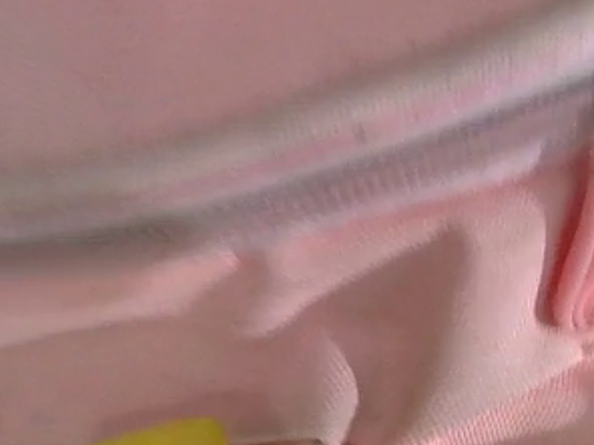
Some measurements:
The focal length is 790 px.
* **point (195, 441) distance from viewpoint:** 86 mm
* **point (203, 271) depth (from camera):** 105 mm
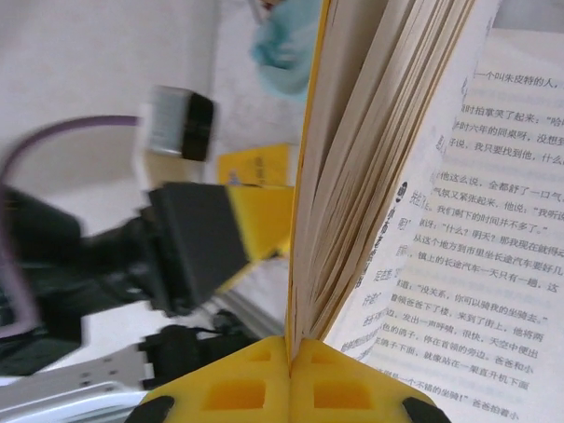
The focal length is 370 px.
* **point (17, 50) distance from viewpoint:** 594 mm
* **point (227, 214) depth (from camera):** 159 mm
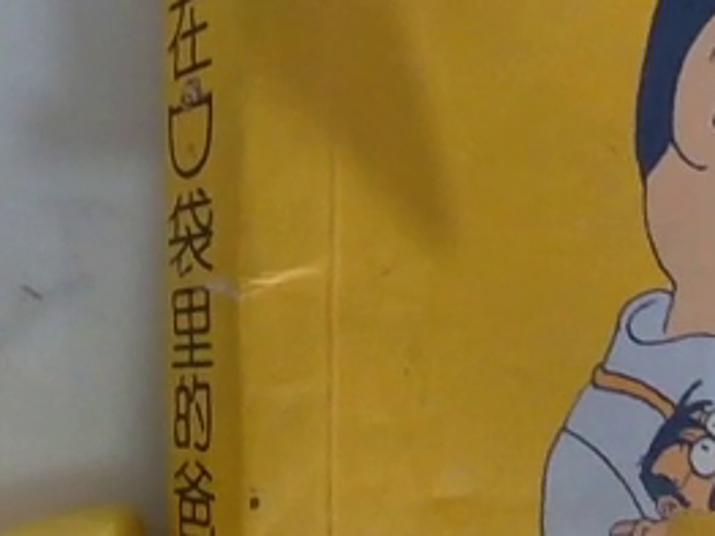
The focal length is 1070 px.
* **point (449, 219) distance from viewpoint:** 87 mm
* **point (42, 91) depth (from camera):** 83 mm
